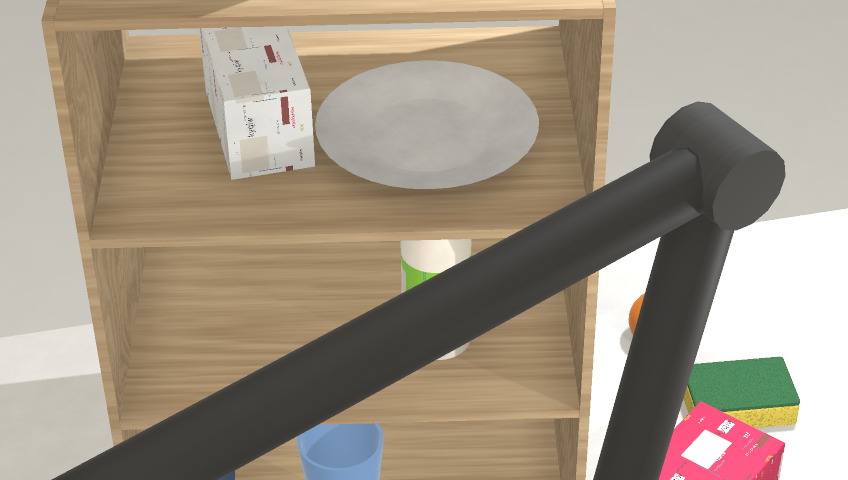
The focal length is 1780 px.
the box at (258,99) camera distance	136 centimetres.
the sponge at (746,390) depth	173 centimetres.
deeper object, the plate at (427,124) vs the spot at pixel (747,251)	The spot at pixel (747,251).
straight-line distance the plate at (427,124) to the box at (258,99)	16 centimetres.
